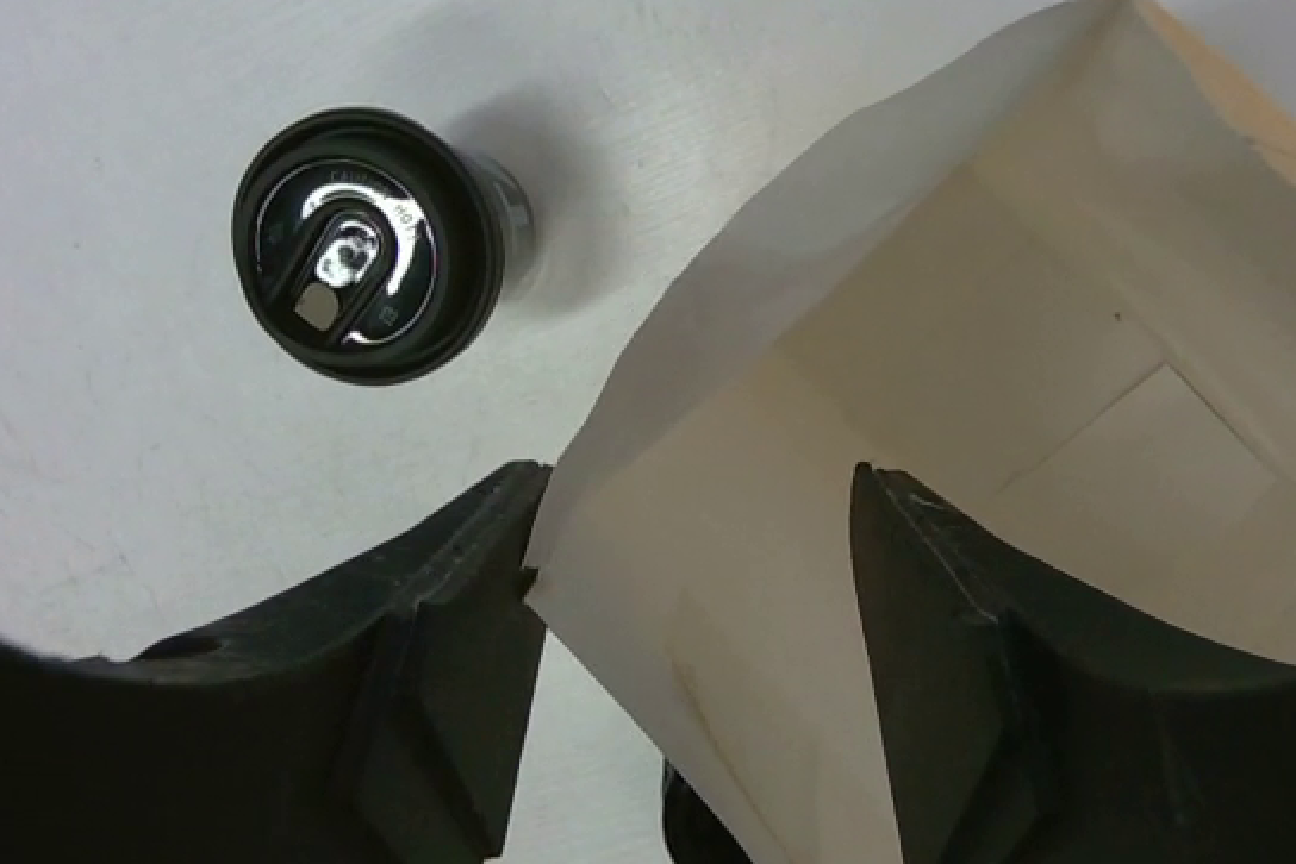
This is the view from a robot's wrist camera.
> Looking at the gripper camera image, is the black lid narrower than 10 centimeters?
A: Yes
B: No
A
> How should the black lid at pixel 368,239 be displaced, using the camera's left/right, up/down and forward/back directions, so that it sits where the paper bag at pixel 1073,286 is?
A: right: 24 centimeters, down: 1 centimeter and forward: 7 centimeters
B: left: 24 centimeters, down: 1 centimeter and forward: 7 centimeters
A
